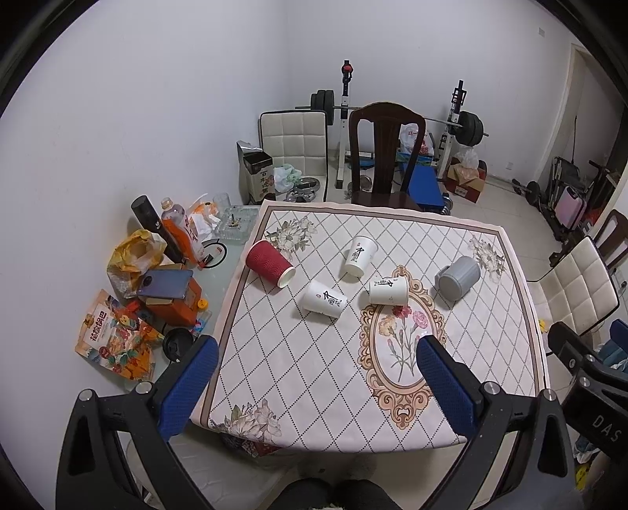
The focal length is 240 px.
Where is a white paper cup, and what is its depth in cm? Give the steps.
Location: (319, 298)
Edge pixels: (305, 292), (343, 310)
Size in the image = √((343 − 305)² + (310 − 292)²) = 42 px
True size ≈ 9.2 cm
Depth = focal length × true size ÷ size in the image = 240 × 9.2 ÷ 42 = 52.6 cm
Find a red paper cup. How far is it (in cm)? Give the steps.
Location: (265, 259)
Edge pixels: (260, 275), (279, 252)
Size in the image = √((279 − 260)² + (275 − 252)²) = 30 px
True size ≈ 7.3 cm
Depth = focal length × true size ÷ size in the image = 240 × 7.3 ÷ 30 = 58.4 cm
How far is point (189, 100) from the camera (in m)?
0.62
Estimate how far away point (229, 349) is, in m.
0.51
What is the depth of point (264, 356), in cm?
50.1
